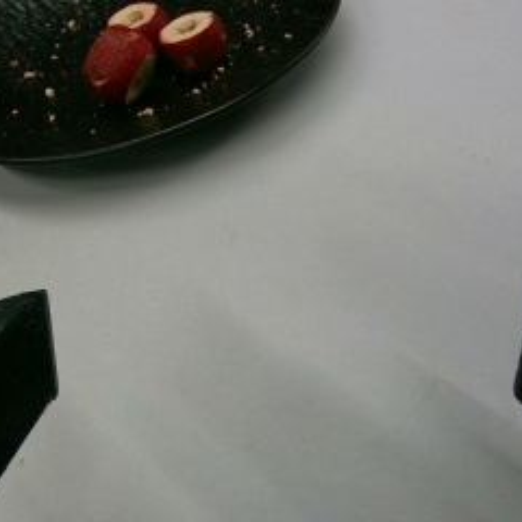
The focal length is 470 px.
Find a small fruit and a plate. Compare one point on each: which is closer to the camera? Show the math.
Small fruit: pixel (118, 70), depth ≈ 18.3 cm
Plate: pixel (9, 109), depth ≈ 21.4 cm
Comparison: 18.3 < 21.4
Answer: small fruit
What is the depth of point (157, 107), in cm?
19.3
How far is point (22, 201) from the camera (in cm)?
19.5
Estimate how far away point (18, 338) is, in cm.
7.8
